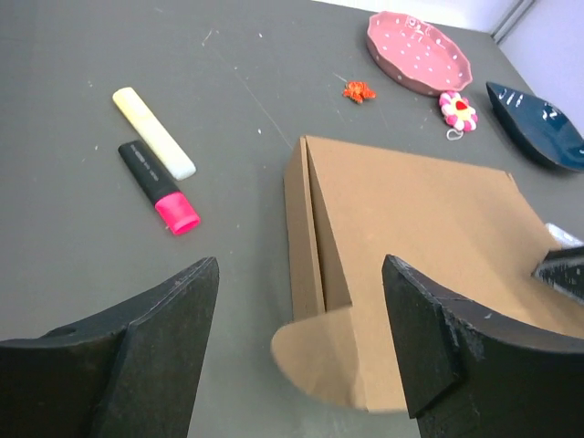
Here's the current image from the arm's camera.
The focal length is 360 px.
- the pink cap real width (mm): 26
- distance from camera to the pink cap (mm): 307
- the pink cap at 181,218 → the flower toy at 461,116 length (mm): 442
